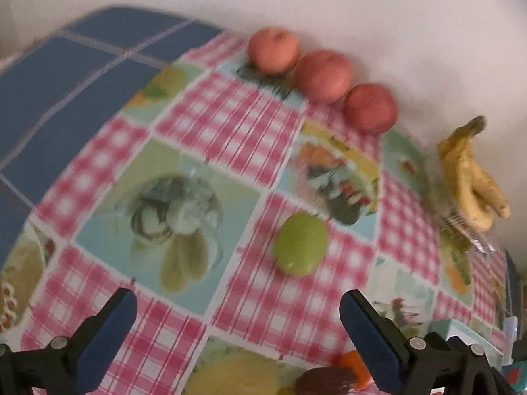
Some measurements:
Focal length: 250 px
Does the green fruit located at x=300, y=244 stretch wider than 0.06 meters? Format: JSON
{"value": false}
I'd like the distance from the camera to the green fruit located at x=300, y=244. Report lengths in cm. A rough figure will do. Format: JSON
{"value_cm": 17}
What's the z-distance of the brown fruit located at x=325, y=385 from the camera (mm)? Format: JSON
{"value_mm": 132}
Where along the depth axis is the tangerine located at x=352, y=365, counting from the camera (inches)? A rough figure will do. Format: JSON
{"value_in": 6}
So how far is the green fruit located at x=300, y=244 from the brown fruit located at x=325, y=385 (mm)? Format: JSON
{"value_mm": 103}
